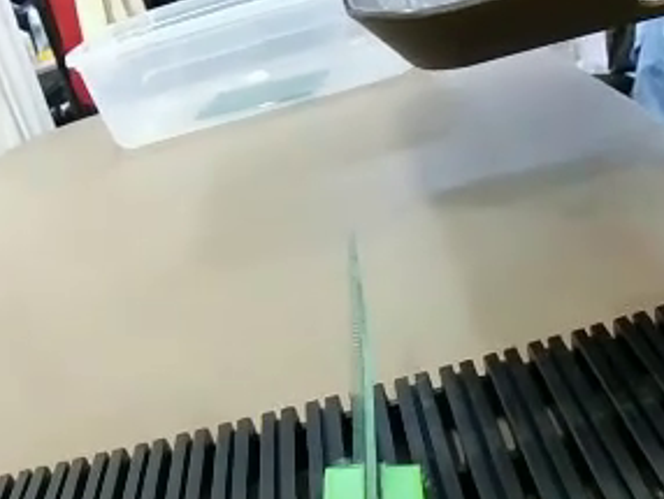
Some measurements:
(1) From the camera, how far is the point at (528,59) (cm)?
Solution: Approx. 70.5 cm
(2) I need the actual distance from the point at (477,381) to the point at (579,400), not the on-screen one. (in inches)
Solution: Approx. 1.5 in
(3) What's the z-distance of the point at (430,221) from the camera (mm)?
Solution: Approx. 443 mm
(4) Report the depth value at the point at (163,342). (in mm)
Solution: Approx. 395 mm
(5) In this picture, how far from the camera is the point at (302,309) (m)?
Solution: Approx. 0.388 m
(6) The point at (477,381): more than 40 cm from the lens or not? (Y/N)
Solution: N
